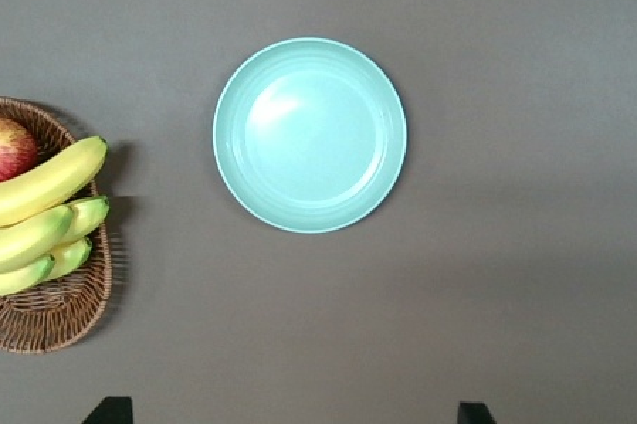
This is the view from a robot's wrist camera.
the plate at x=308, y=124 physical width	199 mm
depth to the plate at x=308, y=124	579 mm
